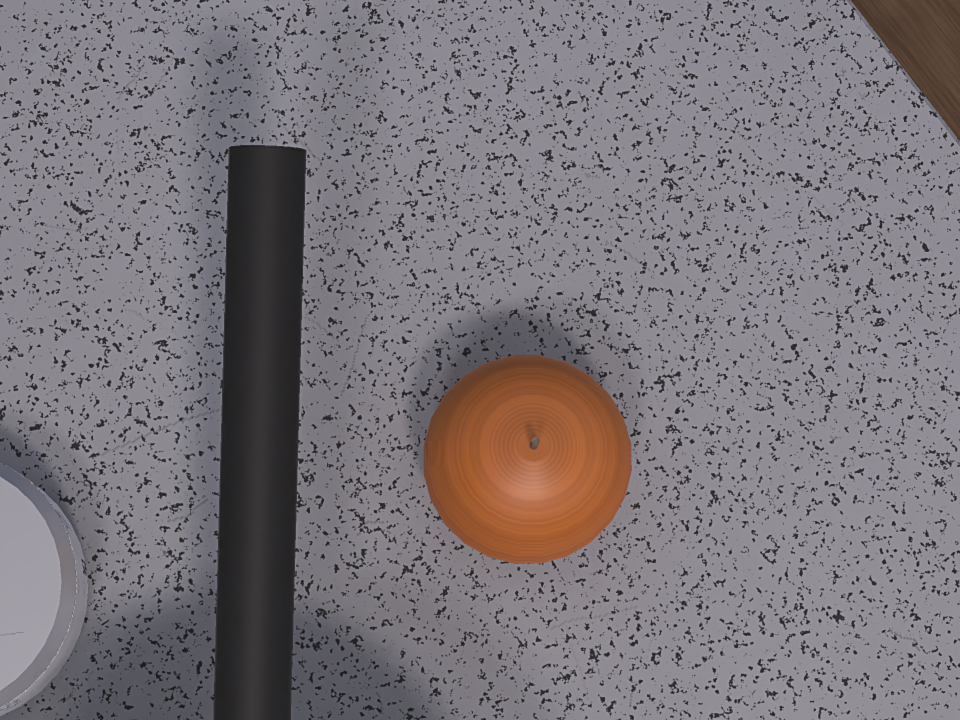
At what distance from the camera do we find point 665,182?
73.2cm

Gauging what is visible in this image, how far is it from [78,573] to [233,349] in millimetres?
116

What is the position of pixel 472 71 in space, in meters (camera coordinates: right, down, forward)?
(-0.003, -0.099, 0.736)

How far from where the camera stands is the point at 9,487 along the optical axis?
669mm

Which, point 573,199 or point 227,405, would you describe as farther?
point 573,199

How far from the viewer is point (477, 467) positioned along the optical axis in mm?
654

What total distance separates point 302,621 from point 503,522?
86 millimetres

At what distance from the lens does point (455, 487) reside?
659 mm

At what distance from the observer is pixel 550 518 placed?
2.149 ft

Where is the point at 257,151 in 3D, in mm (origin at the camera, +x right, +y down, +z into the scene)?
(-62, -58, 599)

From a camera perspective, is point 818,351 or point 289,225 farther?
point 818,351

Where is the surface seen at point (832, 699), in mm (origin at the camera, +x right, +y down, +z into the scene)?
(115, 111, 703)

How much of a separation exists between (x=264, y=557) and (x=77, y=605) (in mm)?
101

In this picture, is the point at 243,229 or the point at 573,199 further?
the point at 573,199

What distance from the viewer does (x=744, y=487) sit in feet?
2.343

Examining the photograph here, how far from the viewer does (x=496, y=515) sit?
65.6 cm

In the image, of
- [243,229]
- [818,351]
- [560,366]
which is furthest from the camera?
[818,351]

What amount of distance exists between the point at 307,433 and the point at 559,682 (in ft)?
0.382

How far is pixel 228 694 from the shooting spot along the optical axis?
0.601 m

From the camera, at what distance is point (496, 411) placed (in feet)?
2.153

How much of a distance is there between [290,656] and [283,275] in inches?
4.25

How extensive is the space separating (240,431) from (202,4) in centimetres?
19.8

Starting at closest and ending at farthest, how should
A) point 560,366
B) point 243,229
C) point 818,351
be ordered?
1. point 243,229
2. point 560,366
3. point 818,351
